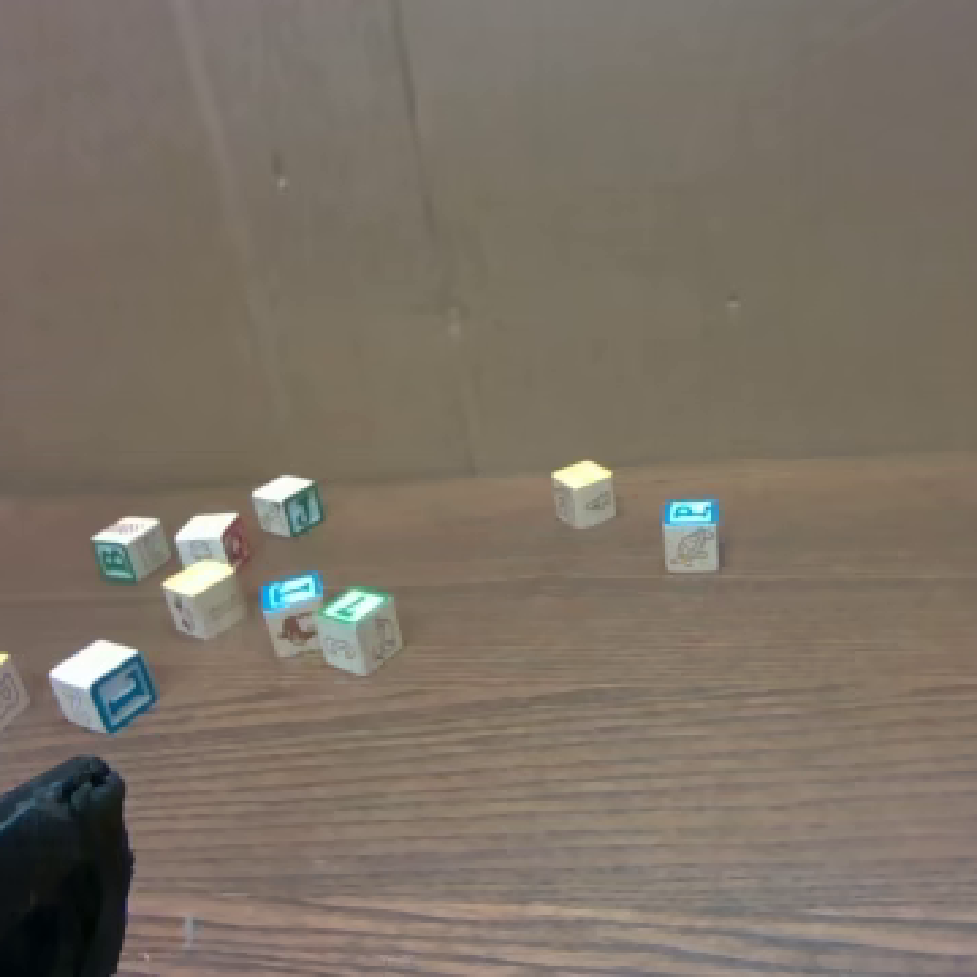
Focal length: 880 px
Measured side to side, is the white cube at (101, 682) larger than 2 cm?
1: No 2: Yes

2

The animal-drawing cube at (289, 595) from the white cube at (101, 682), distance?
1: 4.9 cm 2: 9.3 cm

2

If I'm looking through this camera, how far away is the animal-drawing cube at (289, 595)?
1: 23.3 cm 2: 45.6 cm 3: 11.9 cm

2

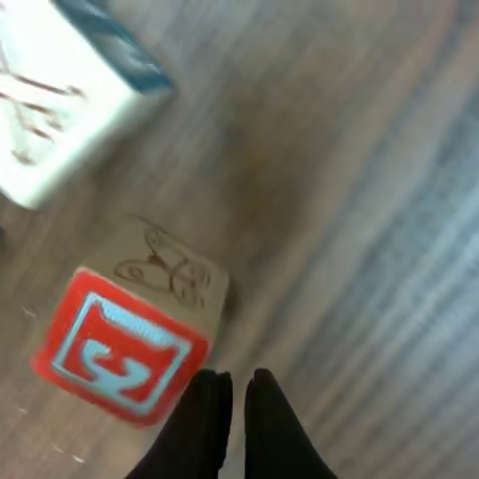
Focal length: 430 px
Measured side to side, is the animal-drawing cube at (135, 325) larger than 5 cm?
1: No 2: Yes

1

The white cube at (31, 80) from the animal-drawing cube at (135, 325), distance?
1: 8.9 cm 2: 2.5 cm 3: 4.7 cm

3

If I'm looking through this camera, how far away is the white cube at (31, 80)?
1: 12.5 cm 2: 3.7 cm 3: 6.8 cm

3

